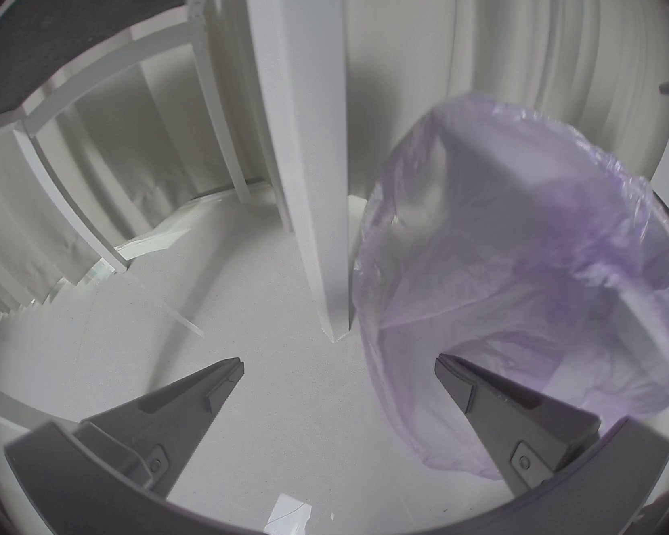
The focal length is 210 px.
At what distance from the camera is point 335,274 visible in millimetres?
138

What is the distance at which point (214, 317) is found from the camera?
28.4cm

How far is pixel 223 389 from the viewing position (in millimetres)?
78

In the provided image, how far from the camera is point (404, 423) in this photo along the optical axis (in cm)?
19.0

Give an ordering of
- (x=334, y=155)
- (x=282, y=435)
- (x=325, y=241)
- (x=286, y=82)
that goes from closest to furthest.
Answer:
1. (x=286, y=82)
2. (x=334, y=155)
3. (x=325, y=241)
4. (x=282, y=435)

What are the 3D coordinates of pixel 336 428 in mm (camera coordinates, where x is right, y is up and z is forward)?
(2, -175, 194)

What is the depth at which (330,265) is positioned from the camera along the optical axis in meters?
0.127

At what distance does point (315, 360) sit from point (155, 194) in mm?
467

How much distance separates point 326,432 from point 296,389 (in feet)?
0.196

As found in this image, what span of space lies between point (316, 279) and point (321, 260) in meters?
0.028

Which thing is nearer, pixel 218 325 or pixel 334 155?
pixel 334 155

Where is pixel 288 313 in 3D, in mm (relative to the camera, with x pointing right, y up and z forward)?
(-64, -64, 283)

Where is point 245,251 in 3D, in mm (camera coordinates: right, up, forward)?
(-162, 28, 359)

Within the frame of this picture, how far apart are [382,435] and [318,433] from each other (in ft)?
0.227

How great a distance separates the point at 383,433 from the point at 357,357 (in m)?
0.092

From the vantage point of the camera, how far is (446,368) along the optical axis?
0.263 ft

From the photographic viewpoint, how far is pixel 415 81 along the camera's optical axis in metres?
0.203

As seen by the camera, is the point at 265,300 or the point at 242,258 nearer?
the point at 265,300

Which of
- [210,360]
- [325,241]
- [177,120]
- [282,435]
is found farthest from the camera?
[177,120]

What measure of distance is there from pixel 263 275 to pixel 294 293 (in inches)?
2.56

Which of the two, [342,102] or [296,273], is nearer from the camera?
[342,102]

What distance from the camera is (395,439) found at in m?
0.182

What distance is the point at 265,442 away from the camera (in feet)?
0.613
